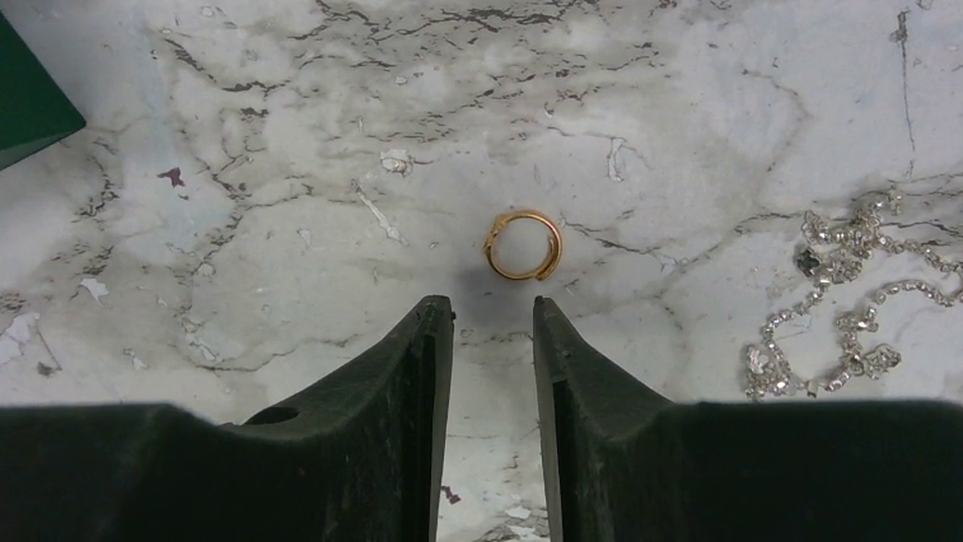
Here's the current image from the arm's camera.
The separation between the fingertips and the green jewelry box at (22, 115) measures 12.2 cm.
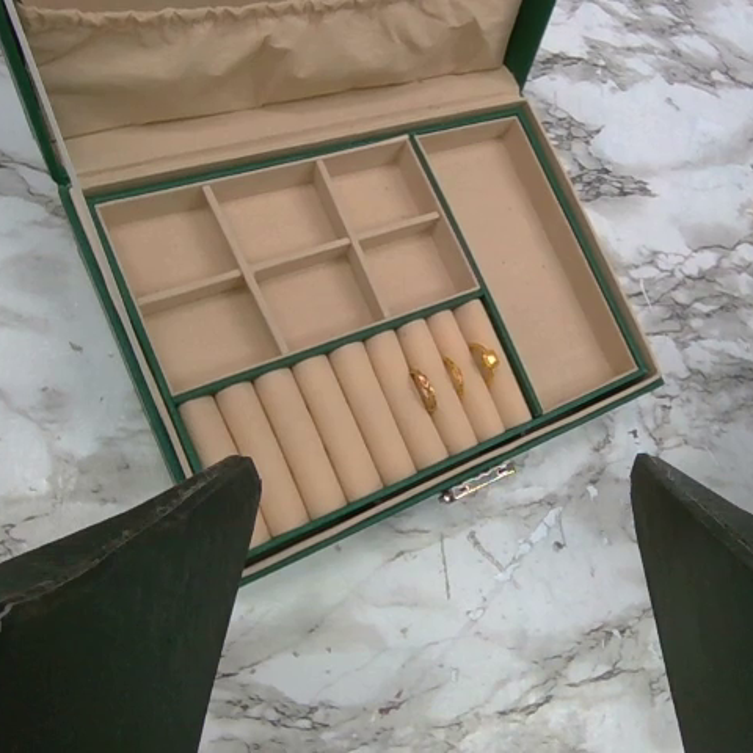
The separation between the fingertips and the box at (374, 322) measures 17.3 cm.
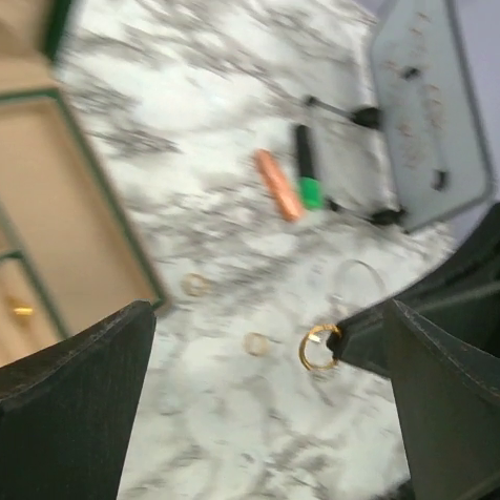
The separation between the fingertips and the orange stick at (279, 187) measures 35.8 cm.
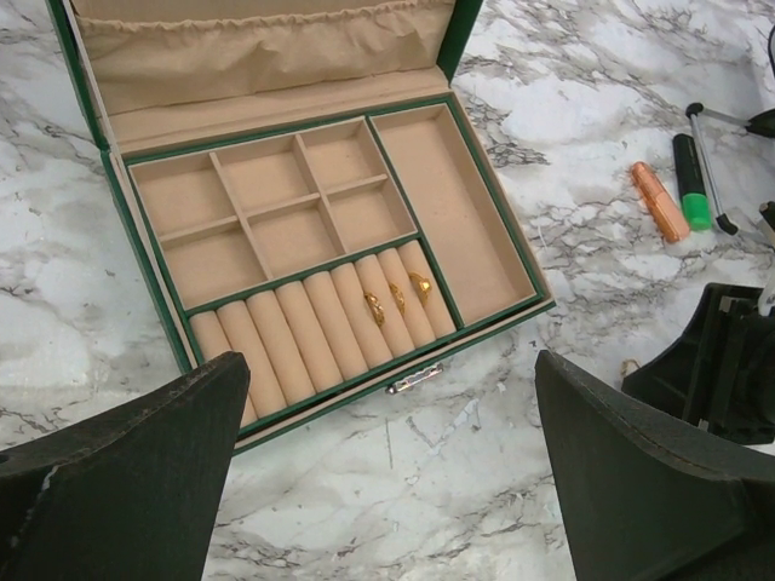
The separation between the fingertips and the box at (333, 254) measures 18.0 cm.
